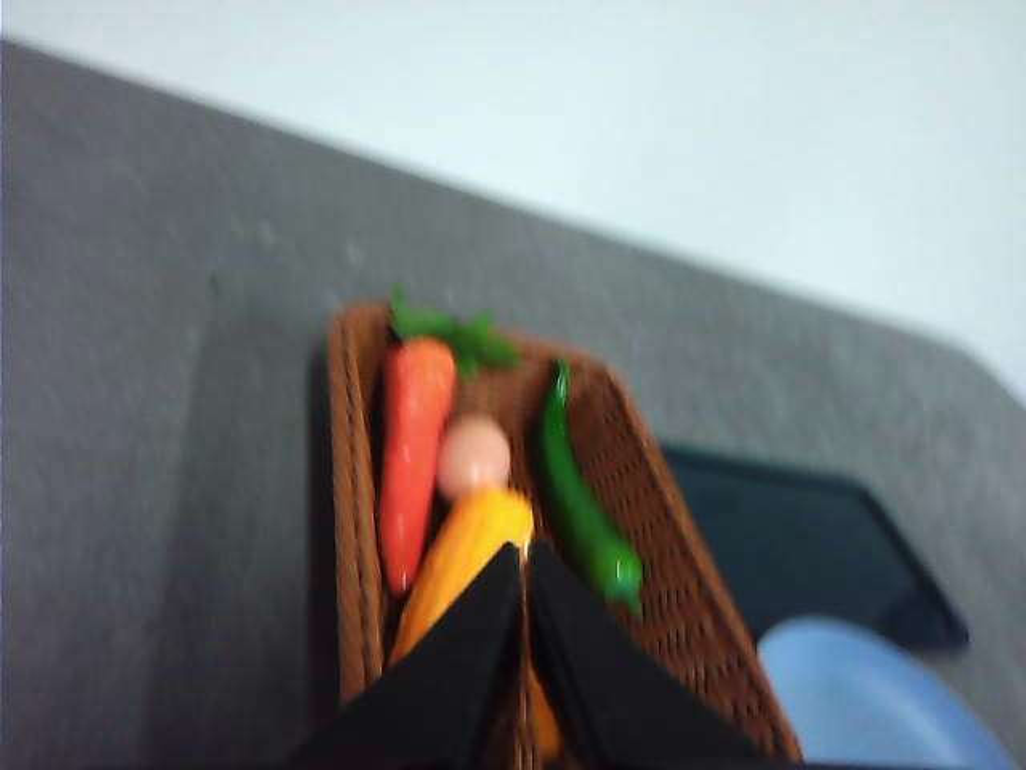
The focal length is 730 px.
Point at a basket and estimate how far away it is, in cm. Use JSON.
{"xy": [356, 530], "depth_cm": 30.7}
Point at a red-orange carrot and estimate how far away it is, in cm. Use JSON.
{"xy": [412, 456], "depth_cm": 37.6}
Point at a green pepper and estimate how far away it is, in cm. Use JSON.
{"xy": [582, 512], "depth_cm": 41.6}
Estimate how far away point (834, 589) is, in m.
0.520
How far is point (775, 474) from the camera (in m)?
0.602
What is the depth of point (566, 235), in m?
0.795
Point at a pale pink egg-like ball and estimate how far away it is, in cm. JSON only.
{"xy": [473, 456], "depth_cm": 39.3}
